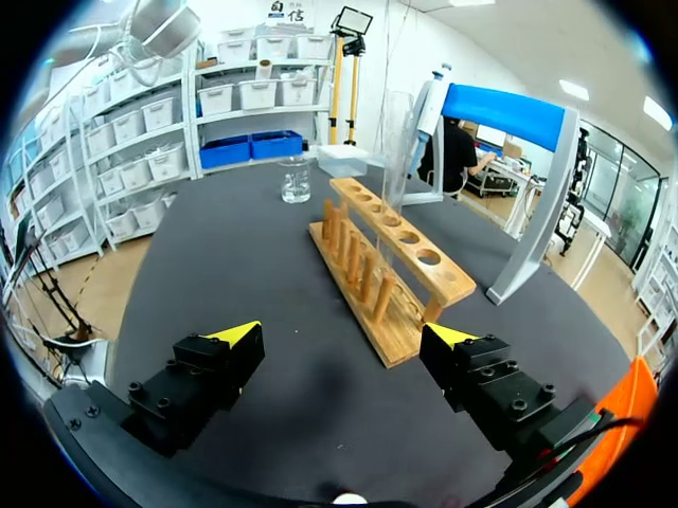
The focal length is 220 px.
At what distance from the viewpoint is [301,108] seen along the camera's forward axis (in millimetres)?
1521

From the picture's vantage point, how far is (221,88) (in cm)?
118.8

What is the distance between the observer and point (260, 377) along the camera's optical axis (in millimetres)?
163

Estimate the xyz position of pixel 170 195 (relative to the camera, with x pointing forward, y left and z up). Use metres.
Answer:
(1.516, 1.548, 0.463)

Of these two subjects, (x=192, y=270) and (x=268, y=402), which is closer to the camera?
(x=268, y=402)

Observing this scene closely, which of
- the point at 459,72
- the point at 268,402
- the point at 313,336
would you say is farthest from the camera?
the point at 459,72

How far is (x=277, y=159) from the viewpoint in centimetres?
166.2

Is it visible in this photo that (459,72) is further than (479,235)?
Yes

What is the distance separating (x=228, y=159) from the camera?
4.858 feet

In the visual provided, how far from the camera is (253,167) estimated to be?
0.652 m

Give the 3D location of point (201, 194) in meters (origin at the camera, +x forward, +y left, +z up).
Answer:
(0.480, 0.363, 0.136)

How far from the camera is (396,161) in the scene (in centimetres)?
18.0

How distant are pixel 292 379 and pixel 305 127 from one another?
7.918ft

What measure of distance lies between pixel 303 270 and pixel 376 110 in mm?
2581

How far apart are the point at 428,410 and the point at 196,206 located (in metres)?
0.543

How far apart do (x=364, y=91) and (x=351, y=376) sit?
104.59 inches

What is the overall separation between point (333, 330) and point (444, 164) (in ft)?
5.488

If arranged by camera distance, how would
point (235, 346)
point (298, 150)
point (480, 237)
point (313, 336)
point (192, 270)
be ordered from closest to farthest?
point (235, 346)
point (313, 336)
point (192, 270)
point (480, 237)
point (298, 150)

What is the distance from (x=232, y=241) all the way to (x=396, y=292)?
0.257 m

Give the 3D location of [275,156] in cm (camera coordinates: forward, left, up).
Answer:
(164.1, 54.3, 73.3)

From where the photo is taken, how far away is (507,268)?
8.93 inches

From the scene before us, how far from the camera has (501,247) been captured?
34.9cm

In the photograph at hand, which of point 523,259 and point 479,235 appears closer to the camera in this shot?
point 523,259
